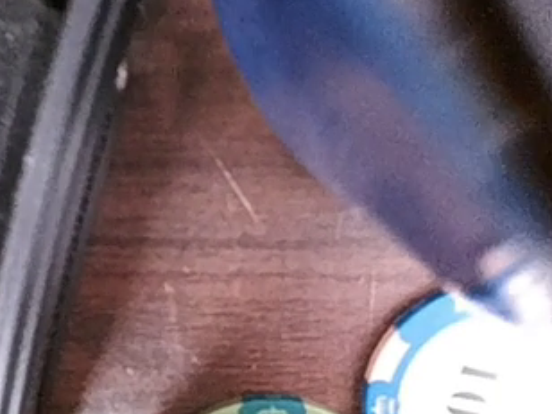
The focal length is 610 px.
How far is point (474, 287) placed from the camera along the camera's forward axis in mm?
99

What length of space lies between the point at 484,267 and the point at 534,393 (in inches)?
1.20

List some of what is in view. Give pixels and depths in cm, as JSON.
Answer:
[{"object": "dark blue cup", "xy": [395, 72], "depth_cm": 8.8}, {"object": "blue-and-white chip", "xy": [457, 404], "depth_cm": 10.2}]

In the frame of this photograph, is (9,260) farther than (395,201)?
No

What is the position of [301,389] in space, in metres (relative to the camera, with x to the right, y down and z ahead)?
(0.004, 0.031, 0.101)

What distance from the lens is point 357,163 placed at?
0.094 meters

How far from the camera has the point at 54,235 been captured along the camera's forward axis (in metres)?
0.063

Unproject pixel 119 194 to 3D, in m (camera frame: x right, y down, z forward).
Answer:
(-0.025, -0.002, 0.093)

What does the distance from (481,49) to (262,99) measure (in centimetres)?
3.5

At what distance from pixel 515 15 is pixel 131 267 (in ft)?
0.241

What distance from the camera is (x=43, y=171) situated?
6.1cm

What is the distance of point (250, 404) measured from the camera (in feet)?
0.322

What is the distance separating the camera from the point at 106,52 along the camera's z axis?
6.1 cm

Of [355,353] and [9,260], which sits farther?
[355,353]

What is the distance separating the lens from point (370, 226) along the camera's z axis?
9.8 centimetres

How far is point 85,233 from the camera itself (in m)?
0.093

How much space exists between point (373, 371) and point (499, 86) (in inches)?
2.00

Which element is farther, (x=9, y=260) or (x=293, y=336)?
(x=293, y=336)
